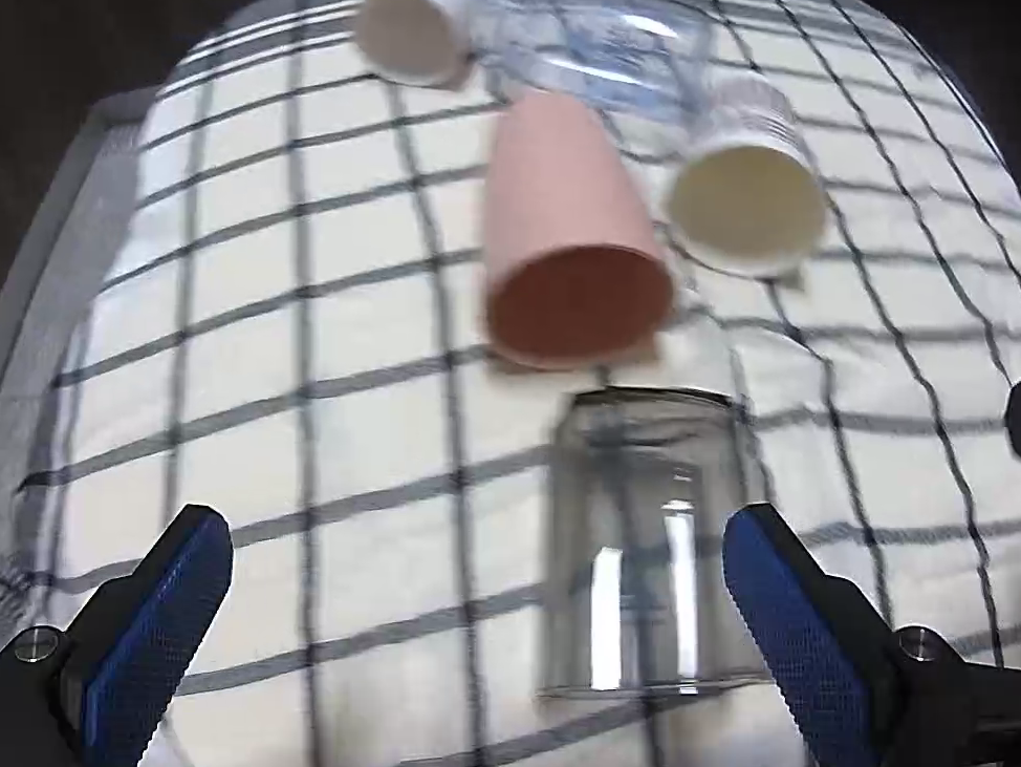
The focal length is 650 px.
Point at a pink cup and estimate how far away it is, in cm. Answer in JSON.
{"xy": [615, 291], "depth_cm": 24.3}
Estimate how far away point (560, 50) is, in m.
0.34
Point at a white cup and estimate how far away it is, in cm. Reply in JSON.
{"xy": [417, 12], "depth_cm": 32.4}
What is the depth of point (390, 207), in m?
0.31
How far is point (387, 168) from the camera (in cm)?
32.9
